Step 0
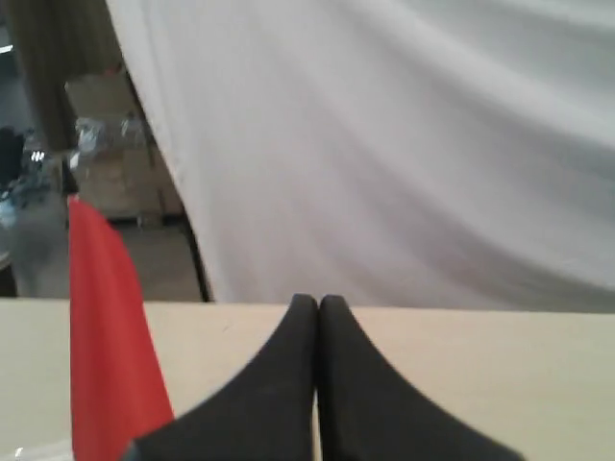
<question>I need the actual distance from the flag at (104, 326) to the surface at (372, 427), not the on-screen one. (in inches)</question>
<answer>10 inches</answer>
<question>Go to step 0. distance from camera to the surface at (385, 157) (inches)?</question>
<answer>45 inches</answer>
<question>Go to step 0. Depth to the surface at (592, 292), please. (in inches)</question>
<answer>41 inches</answer>
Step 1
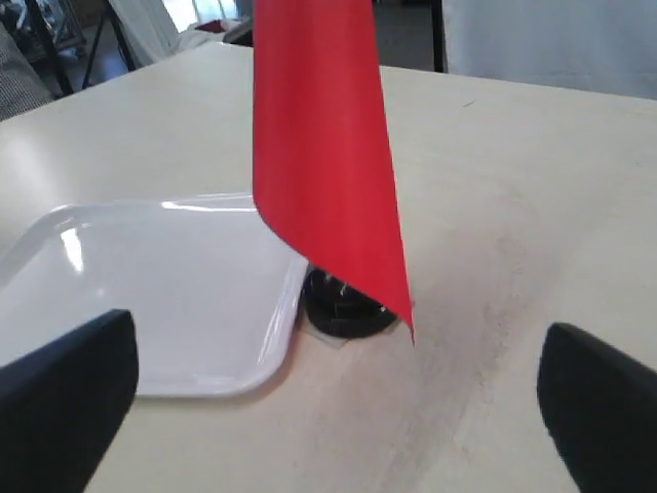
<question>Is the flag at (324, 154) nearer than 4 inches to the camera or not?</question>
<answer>no</answer>
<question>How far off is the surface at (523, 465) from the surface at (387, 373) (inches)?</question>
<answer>9 inches</answer>
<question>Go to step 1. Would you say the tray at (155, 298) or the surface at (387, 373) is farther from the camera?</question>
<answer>the tray at (155, 298)</answer>
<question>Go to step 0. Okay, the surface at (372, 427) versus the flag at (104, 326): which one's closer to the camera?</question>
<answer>the surface at (372, 427)</answer>
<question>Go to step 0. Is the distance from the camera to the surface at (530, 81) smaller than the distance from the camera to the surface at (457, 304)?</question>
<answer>yes</answer>
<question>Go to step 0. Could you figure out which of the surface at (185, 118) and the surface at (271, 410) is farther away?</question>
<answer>the surface at (185, 118)</answer>
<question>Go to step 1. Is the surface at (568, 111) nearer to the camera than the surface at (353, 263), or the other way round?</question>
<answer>the surface at (353, 263)</answer>
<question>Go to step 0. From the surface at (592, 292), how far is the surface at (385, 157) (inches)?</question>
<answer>21 inches</answer>
